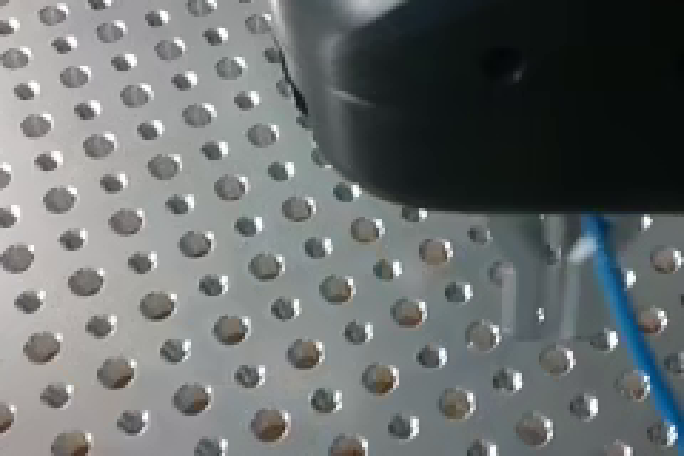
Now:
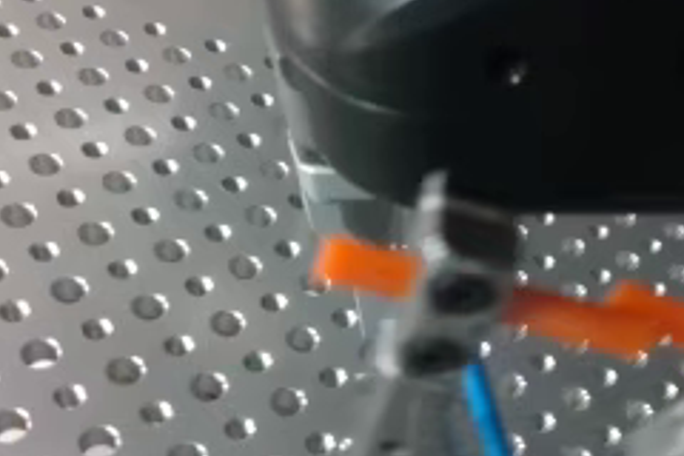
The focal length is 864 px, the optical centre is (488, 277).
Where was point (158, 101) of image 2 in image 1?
out of view
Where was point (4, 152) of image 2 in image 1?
out of view
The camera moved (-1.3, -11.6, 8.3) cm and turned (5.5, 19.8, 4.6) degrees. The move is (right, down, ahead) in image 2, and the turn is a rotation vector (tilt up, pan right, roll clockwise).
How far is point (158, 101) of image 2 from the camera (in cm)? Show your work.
Same point in image 1: out of view, so can't triangulate
Depth ≈ 27.8 cm
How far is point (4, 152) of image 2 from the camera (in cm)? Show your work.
Same point in image 1: out of view, so can't triangulate
Depth ≈ 24.5 cm
